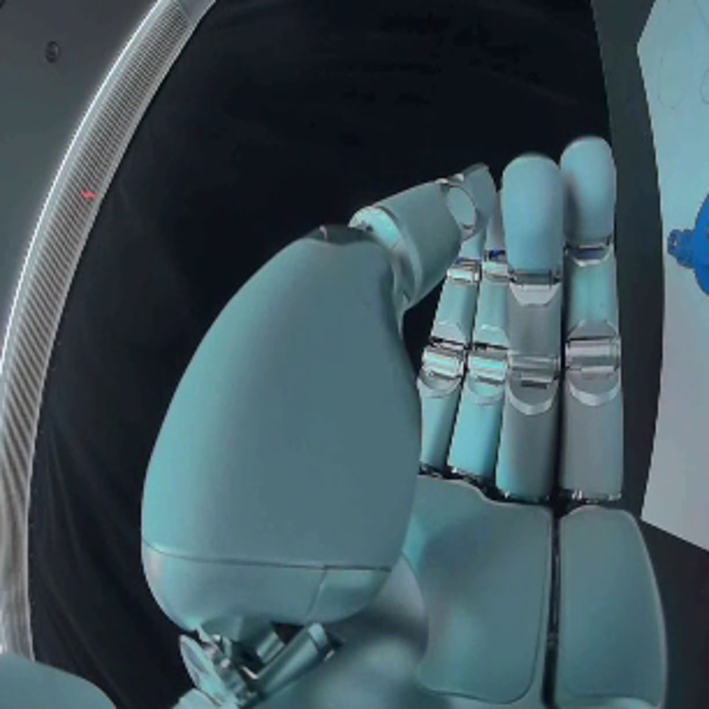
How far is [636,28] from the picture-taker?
0.180 metres

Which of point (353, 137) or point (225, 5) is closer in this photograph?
point (353, 137)

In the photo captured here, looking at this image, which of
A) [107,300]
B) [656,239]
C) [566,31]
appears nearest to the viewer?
[656,239]

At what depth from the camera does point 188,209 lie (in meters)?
0.848

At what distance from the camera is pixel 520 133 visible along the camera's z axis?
59.8 centimetres

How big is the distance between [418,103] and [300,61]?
1.459 feet

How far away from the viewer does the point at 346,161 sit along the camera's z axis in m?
0.713

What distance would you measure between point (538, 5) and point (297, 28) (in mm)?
845

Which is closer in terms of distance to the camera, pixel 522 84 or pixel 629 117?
pixel 629 117

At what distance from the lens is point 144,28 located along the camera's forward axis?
0.940 m

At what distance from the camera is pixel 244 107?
2.803 feet

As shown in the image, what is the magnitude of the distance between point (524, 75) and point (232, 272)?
0.886 meters

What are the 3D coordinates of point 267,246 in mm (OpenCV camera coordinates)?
(-217, -207, 740)

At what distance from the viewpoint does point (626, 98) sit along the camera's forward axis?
223mm

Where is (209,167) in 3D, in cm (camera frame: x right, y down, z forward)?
(-46.4, -44.7, 85.2)

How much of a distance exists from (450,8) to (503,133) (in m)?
0.466

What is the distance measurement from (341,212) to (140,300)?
0.677m

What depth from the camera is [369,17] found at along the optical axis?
0.777 metres

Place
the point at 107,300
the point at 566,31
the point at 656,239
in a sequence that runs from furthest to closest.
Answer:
the point at 107,300, the point at 566,31, the point at 656,239

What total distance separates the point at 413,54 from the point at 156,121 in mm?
1049

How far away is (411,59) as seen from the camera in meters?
0.709

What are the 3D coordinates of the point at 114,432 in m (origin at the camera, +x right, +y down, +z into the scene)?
(-0.746, 0.220, 0.826)
